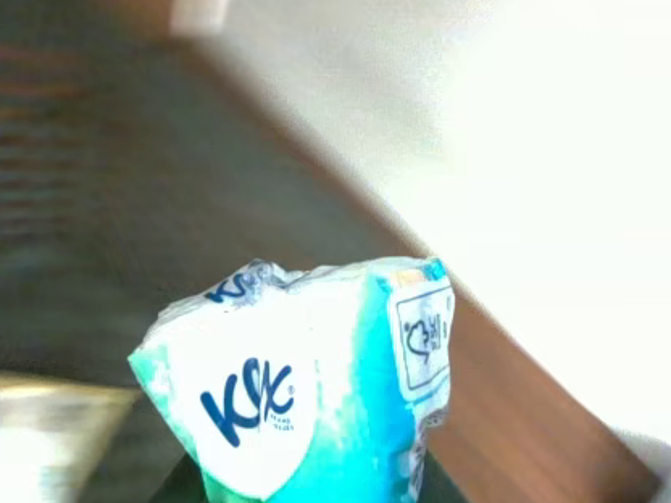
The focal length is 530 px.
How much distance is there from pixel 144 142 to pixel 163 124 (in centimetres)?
3.4

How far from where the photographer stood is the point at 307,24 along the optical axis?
56.5cm

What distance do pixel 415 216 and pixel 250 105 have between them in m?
0.245

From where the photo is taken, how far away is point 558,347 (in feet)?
2.068

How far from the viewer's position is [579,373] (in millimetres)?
635

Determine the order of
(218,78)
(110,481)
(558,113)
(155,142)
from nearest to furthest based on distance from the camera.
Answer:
1. (110,481)
2. (558,113)
3. (155,142)
4. (218,78)

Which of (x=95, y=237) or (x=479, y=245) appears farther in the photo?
(x=479, y=245)

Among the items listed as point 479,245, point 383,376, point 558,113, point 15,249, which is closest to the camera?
point 383,376

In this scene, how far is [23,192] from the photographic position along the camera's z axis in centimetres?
47.7

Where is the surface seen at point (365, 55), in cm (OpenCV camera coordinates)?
(3.0, -20.2, 54.7)

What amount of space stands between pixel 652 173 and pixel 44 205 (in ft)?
1.782

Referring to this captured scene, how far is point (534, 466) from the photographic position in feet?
1.933

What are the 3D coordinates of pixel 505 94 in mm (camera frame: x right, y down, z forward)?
(155, -143, 486)

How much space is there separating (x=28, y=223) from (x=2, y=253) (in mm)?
42

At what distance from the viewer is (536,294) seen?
603mm

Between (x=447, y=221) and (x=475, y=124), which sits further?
(x=447, y=221)

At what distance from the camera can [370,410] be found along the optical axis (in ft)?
0.219

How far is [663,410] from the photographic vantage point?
595mm

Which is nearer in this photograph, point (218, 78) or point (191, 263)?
point (191, 263)

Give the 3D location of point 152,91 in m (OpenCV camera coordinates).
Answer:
(-0.211, -0.185, 0.598)

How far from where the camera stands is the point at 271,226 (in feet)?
1.920

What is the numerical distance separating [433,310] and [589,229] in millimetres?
500

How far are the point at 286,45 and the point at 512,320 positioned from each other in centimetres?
42.2
